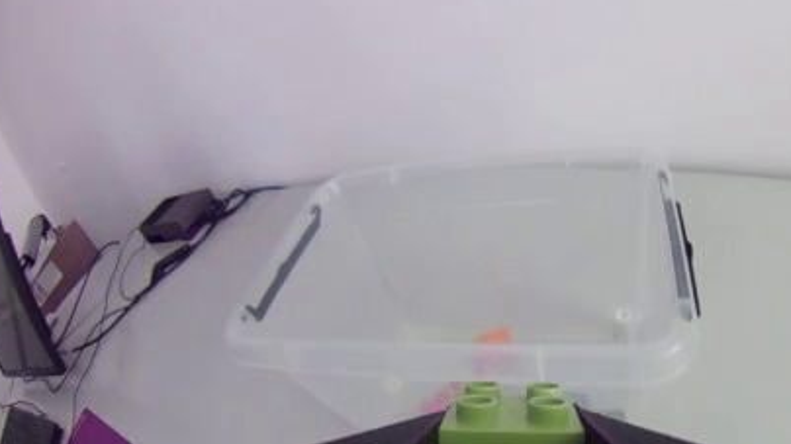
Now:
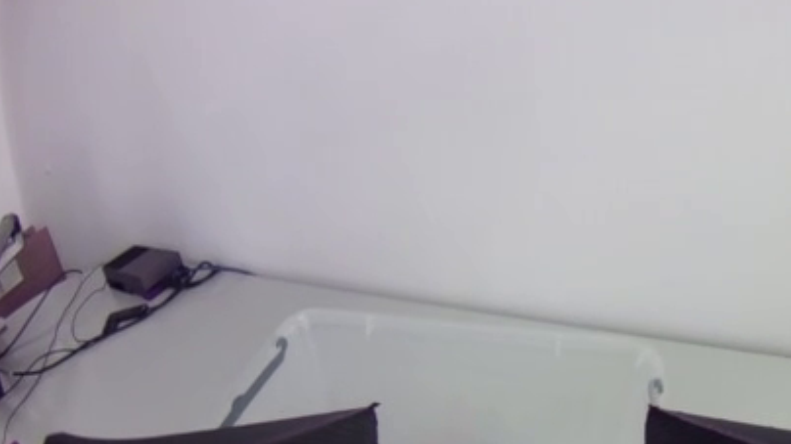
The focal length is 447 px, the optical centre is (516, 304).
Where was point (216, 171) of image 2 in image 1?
[229, 103]
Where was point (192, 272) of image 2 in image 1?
[226, 202]
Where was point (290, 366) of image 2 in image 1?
[327, 233]
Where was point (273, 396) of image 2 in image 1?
[315, 263]
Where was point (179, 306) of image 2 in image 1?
[218, 236]
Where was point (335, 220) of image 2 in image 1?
[352, 114]
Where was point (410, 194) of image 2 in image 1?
[418, 73]
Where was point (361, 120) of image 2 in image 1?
[358, 17]
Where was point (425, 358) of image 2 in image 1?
[449, 195]
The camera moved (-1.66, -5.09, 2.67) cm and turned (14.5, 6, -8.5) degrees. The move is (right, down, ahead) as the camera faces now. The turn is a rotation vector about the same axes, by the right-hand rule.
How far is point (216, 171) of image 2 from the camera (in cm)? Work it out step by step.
Match in image 1: (229, 103)
Lens distortion: too large to triangulate
Depth by eye ~ 67.3 cm
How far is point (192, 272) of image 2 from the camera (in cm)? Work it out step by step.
Match in image 1: (226, 202)
Lens distortion: too large to triangulate
Depth by eye ~ 74.9 cm
